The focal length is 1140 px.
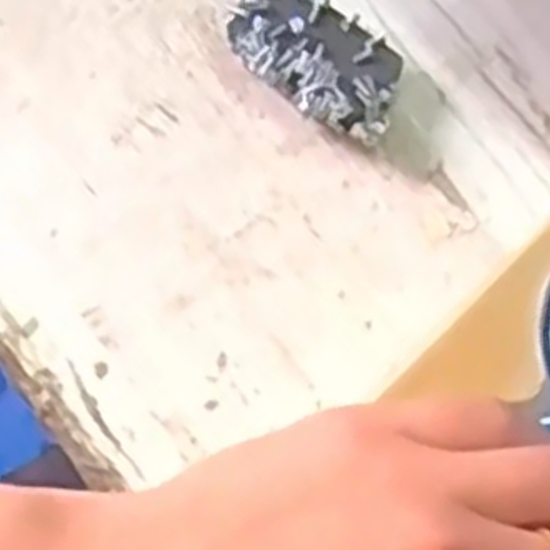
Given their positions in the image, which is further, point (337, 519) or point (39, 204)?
point (39, 204)

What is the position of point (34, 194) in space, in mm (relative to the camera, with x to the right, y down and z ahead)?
(-72, -24, 342)

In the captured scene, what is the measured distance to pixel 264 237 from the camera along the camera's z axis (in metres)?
0.338

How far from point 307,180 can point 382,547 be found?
0.480 ft

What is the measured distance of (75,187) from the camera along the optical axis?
0.343 m

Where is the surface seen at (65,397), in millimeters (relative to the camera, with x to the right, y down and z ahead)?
(-59, 35, 324)

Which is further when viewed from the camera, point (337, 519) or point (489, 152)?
point (489, 152)

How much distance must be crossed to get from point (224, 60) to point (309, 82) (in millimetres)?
31

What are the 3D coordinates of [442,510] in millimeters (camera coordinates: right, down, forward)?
(33, 47, 225)

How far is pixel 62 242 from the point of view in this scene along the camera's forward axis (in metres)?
0.337

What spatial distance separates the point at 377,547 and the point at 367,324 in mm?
117

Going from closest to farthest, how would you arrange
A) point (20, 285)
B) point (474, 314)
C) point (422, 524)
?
point (422, 524), point (474, 314), point (20, 285)

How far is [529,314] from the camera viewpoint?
0.277 meters

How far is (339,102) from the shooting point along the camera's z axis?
332 millimetres

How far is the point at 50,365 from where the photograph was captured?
32.6 cm

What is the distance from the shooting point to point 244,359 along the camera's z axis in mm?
328

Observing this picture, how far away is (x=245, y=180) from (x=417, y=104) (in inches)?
2.26

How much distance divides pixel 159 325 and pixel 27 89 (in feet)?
0.280

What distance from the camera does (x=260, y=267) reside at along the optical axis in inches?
13.24

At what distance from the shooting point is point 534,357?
0.274m

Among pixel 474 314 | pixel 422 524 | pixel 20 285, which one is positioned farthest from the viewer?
pixel 20 285

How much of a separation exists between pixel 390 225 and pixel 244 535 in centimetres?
13.5

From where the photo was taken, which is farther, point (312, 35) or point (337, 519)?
point (312, 35)
